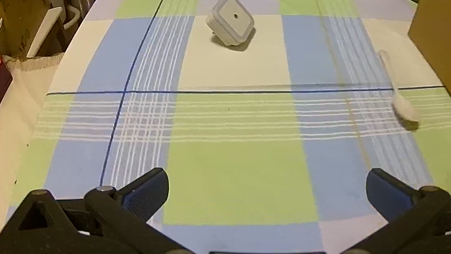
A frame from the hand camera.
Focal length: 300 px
The white square night-light plug @ (229, 19) has a width of 6.6 cm.
Taking depth into account, the spoon @ (403, 107) and the white square night-light plug @ (229, 19) are 26.2 cm apart.
The camera is separated from the white square night-light plug @ (229, 19) by 40.8 cm.
